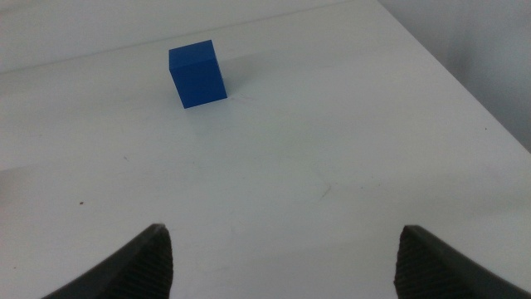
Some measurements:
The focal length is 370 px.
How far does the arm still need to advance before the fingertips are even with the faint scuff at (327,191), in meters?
Roughly 0.167 meters ahead of the tips.
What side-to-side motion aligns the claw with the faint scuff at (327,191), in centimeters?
Around 4.3 centimeters right.
